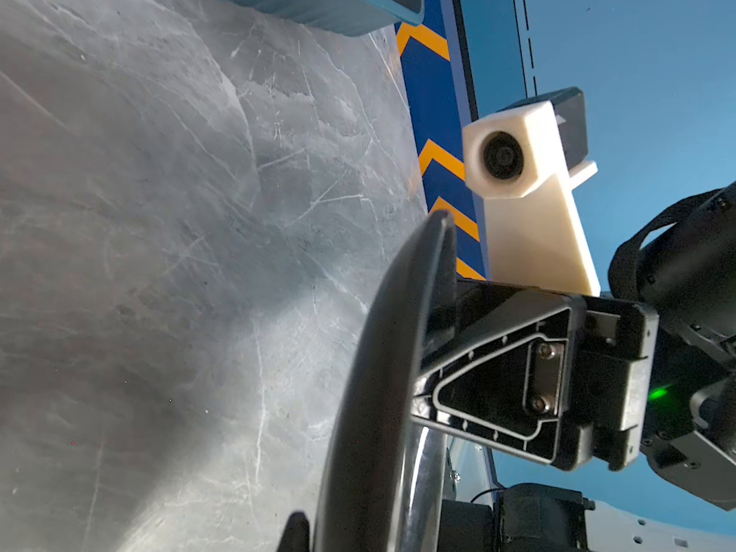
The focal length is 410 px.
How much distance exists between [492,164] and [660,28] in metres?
0.511

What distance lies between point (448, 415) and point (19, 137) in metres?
0.180

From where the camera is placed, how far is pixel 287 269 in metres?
0.272

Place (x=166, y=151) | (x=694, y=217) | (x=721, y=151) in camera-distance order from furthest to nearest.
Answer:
(x=721, y=151) → (x=694, y=217) → (x=166, y=151)

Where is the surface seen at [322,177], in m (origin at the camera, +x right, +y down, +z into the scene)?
(-0.038, -0.072, 0.332)

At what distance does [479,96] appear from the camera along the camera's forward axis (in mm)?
623

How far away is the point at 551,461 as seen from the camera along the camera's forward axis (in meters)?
0.175

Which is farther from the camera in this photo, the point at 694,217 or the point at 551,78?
the point at 551,78

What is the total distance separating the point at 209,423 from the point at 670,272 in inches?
9.25

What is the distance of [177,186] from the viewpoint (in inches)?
7.71

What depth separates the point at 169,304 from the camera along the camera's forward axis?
0.182 m

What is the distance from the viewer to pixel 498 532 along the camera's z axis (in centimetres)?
39.4

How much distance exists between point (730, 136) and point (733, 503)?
472mm

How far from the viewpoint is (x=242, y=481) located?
0.685ft

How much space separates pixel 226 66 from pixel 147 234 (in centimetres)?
11.8

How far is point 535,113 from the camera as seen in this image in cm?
17.1

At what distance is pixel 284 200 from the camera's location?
10.97 inches

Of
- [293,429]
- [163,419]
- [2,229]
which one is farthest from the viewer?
[293,429]

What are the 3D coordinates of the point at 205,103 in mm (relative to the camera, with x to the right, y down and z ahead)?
(-89, -86, 221)

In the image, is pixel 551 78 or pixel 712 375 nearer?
pixel 712 375

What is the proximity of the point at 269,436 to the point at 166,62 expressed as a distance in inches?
7.63

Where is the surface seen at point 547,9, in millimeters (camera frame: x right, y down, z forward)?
(225, -317, 575)

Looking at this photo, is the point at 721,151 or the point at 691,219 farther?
the point at 721,151
